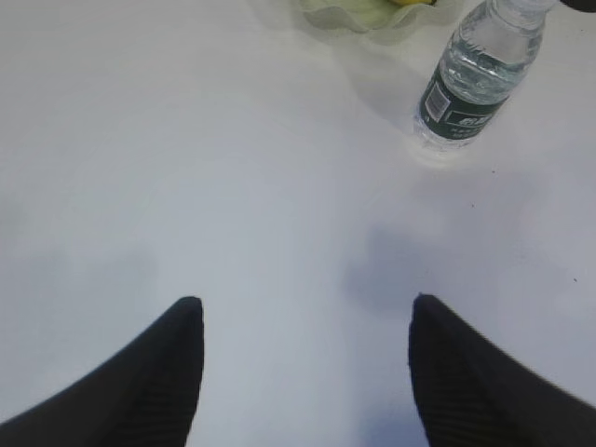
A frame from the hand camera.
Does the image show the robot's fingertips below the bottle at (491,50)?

yes

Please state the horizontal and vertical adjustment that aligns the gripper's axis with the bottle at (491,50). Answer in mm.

right by 124 mm and up by 60 mm

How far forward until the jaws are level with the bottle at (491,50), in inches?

about 9 in

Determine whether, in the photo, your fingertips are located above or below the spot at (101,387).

above

